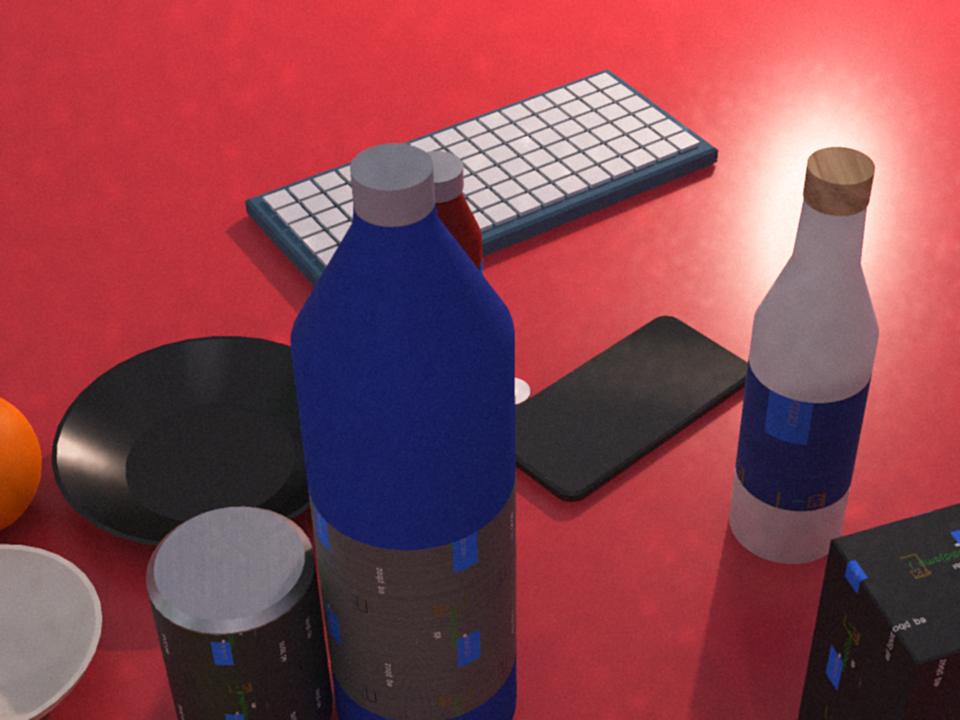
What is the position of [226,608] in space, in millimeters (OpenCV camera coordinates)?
(-108, 106, 683)

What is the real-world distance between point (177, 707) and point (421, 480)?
0.202m

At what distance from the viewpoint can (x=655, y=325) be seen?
977mm

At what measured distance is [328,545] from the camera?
66.9 centimetres

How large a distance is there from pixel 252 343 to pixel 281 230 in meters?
0.125

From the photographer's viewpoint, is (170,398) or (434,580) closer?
(434,580)

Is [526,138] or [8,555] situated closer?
[8,555]

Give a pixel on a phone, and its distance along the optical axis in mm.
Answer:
[622,406], 923 mm

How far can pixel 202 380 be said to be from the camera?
3.095ft

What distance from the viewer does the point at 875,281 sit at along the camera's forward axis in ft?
3.343

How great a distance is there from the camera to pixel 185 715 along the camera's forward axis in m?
0.734

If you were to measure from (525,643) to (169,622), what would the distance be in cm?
19.8

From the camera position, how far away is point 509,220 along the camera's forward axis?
1051 mm

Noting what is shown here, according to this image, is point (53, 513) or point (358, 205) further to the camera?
point (53, 513)

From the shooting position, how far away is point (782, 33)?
1.255 meters

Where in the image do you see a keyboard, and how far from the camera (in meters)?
(512, 169), 1.091 meters

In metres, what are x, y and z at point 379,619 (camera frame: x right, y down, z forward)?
(-0.043, 0.110, 0.678)

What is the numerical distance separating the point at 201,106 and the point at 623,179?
12.93 inches

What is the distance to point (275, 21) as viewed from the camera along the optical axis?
128.4cm
